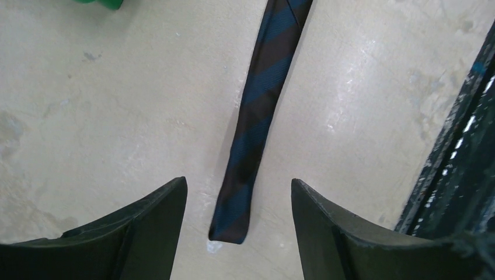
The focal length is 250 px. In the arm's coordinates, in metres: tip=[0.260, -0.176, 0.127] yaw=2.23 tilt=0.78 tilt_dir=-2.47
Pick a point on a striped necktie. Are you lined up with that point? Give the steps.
Striped necktie: at (286, 11)
Spot straight below the gripper: (243, 158)
Error right in the image ≈ 0.041 m
Error up in the image ≈ 0.148 m
Image right, in the arm's axes = (cos(yaw), sin(yaw)) = (cos(2.23), sin(2.23)) = (-0.612, 0.790)
Image up, in the arm's axes = (-sin(yaw), cos(yaw)) = (-0.790, -0.612)
Move = error right × image right + error up × image up = 0.041 × (-0.612, 0.790) + 0.148 × (-0.790, -0.612) = (-0.142, -0.058) m
Goal = tip + move = (0.260, -0.176) + (-0.142, -0.058) = (0.118, -0.234) m
Distance to move = √((-0.142)² + (-0.058)²) = 0.153 m
Lined up (within 0.02 m)? 0.153 ≥ 0.02, so no
